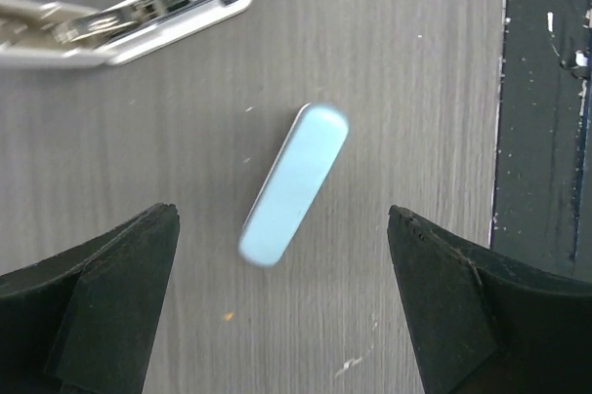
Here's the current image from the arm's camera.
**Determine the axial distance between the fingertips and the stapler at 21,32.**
8.5 cm

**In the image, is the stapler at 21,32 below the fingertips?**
no

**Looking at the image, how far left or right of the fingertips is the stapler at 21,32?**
left: 12.4 cm

